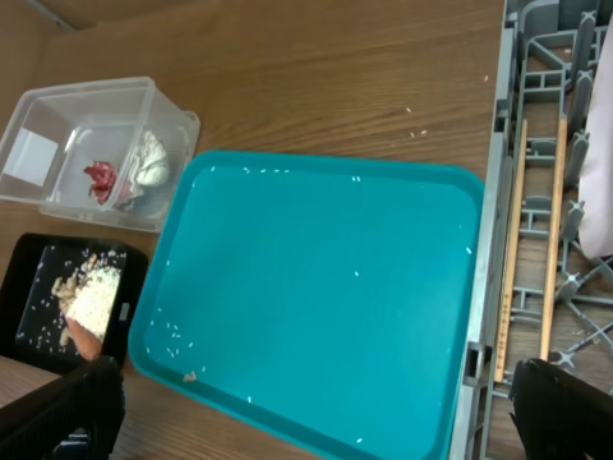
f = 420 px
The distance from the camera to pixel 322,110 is 20.9in.
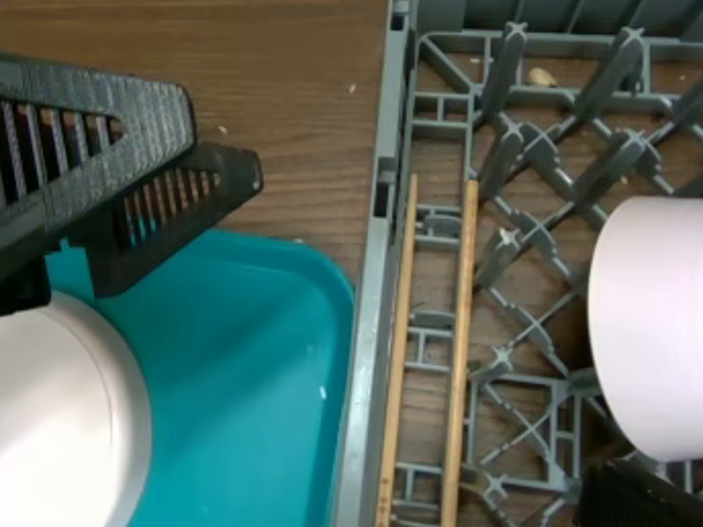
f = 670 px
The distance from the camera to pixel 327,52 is 17.2in.
